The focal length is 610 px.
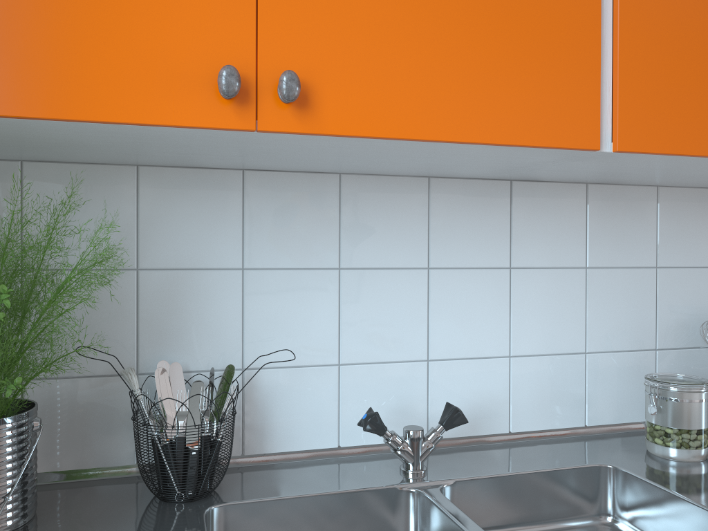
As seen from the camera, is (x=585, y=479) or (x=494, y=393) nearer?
(x=585, y=479)

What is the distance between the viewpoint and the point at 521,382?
4.25ft

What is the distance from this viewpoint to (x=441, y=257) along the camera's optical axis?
124cm

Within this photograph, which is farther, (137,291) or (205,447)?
(137,291)

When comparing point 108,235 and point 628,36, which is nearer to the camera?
point 628,36

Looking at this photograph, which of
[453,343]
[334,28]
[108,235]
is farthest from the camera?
[453,343]

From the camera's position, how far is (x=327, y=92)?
81 centimetres

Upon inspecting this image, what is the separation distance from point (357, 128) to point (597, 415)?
922 millimetres

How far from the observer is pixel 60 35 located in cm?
72

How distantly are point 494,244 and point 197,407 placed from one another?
2.21ft

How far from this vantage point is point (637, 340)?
4.51 feet

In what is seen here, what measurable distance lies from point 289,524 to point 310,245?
49cm

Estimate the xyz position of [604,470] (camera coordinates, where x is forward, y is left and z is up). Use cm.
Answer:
(114, -50, -40)

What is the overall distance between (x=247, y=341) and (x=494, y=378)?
52cm

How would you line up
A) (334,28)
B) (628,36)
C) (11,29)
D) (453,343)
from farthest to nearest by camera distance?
(453,343), (628,36), (334,28), (11,29)

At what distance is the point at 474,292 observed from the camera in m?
1.26

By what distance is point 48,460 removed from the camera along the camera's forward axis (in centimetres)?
105

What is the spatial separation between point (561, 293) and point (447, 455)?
1.41 ft

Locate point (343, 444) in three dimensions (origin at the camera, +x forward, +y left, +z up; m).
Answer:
(1.19, -0.02, -0.36)

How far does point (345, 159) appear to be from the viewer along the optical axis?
1017 mm

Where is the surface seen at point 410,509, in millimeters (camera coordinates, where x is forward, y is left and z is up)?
(1040, -127, -426)

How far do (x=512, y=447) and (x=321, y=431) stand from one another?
39 centimetres

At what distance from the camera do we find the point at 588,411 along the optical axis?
4.40 ft
